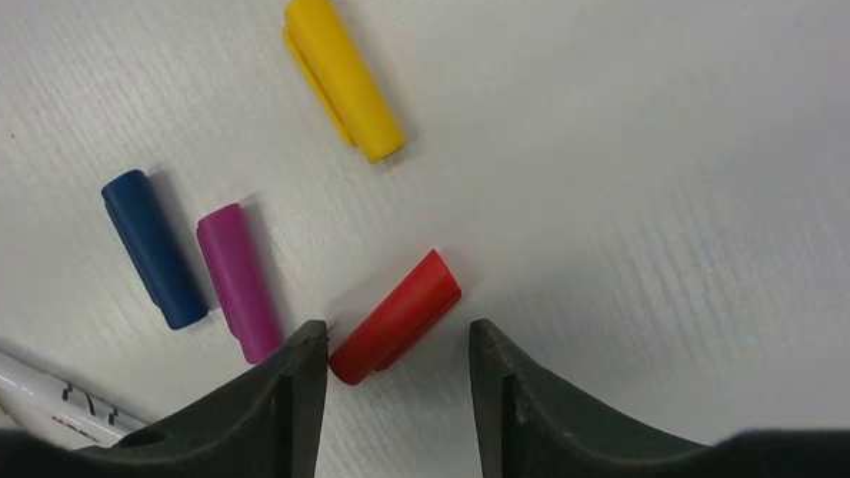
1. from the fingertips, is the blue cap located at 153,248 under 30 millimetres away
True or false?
False
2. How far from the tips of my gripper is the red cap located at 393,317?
8 millimetres
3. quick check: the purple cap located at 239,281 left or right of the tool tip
Left
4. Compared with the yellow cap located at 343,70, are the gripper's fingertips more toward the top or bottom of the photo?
Bottom
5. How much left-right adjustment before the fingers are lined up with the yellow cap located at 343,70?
12 millimetres to the left
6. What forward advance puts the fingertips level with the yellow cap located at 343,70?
36 millimetres
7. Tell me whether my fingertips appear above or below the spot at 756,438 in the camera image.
Above
